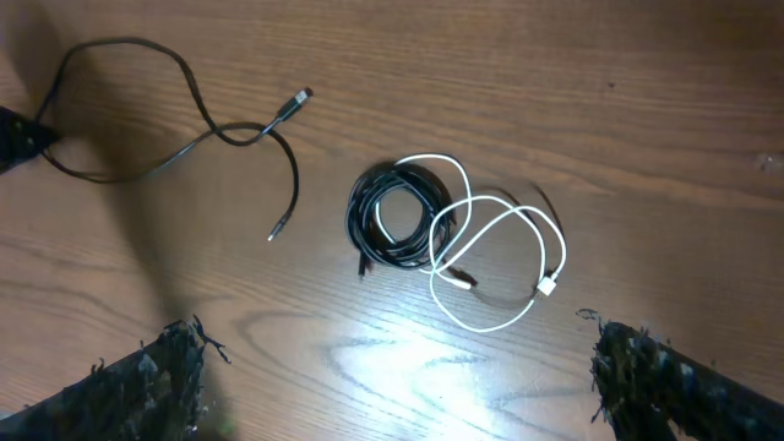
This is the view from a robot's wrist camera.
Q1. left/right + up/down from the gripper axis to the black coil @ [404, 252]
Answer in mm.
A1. right 15 millimeters and down 131 millimeters

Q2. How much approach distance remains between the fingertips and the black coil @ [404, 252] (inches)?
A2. 11.3 inches

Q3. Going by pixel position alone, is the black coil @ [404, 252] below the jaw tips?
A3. no

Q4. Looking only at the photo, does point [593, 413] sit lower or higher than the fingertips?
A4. lower

